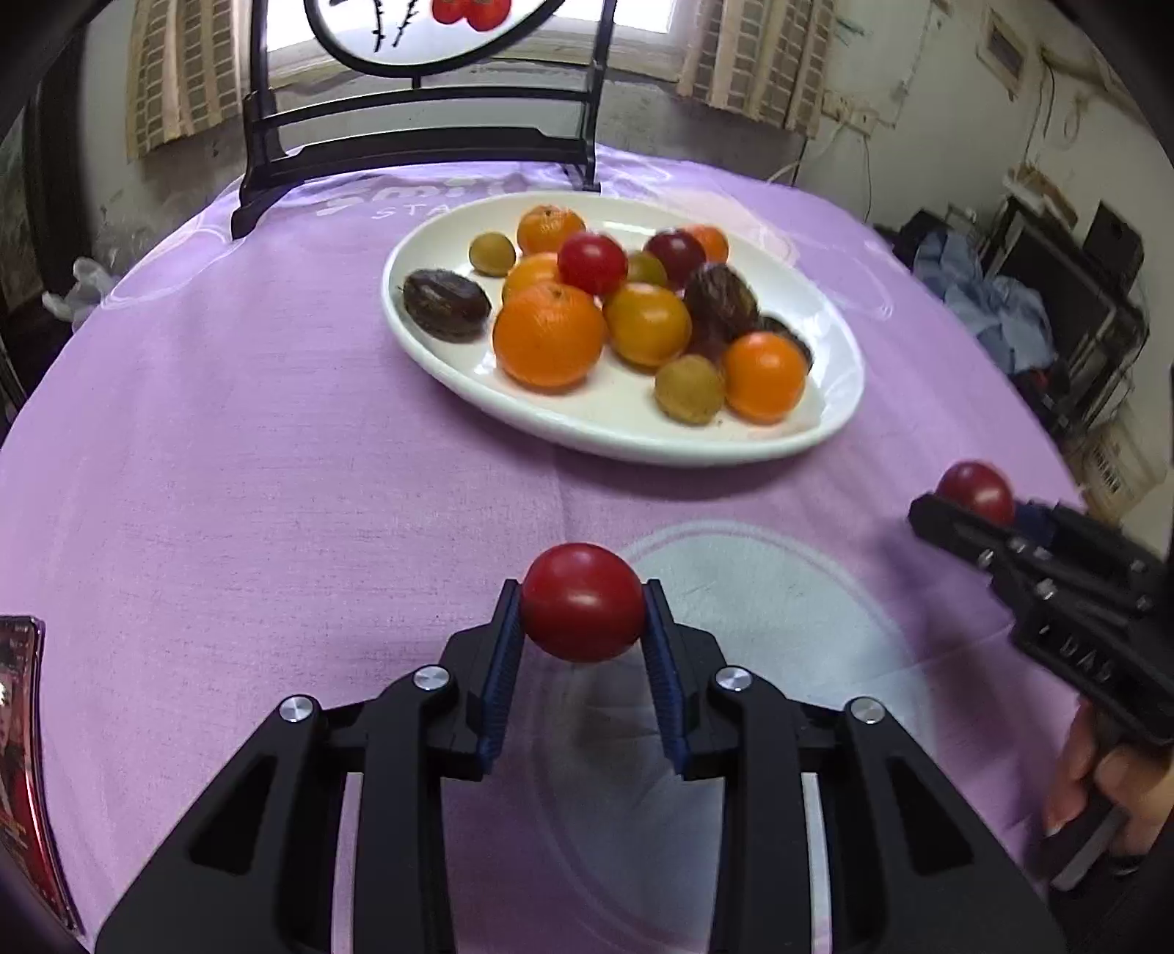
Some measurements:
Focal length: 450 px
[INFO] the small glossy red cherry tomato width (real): 30 mm
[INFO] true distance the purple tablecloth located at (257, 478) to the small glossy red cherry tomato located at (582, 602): 140 mm
